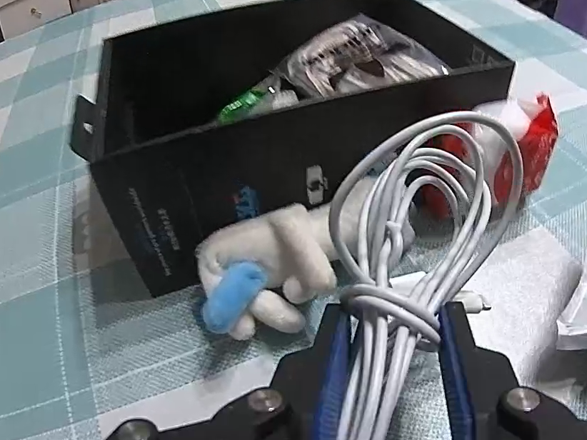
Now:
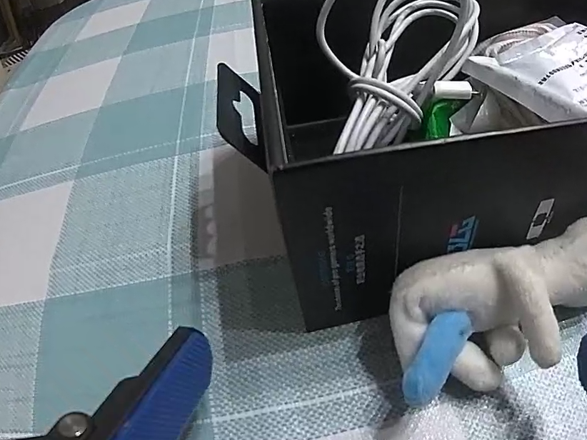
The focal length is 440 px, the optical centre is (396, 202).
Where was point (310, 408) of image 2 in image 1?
[161, 368]
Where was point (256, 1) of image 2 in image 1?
[107, 42]
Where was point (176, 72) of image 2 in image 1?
[56, 113]
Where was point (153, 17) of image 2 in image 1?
[38, 64]
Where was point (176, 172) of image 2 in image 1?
[58, 199]
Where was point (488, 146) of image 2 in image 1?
[243, 136]
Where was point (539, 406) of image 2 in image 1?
hidden
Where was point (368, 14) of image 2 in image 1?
[193, 44]
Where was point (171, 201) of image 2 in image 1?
[55, 222]
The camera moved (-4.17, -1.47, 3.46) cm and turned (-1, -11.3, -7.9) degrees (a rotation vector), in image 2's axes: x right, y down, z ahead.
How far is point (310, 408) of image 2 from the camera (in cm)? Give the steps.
Match in image 1: (161, 368)
Lens distortion: too large to triangulate
Estimated depth ≈ 12.6 cm
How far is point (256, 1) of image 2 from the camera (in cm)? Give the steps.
Match in image 1: (107, 42)
Lens distortion: too large to triangulate
Estimated depth ≈ 16.5 cm
